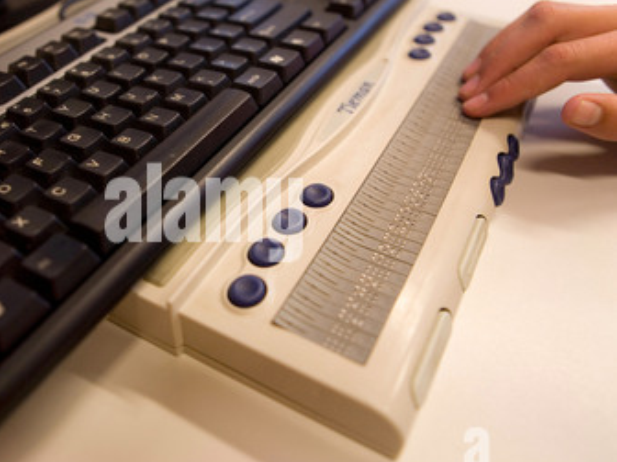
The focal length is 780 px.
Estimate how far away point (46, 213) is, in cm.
24.3
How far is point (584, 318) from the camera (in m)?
0.26
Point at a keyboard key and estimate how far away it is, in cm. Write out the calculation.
Pixel: (175, 158)
Edge pixels: (85, 233), (248, 94)
Apparent size = sqrt((248 - 85)**2 + (233 - 94)**2) = 214 px
Physical size ~ 7.5 cm
Depth = focal length * physical size / apparent size = 780 * 7.5 / 214 = 27.3 cm
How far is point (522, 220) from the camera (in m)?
0.30
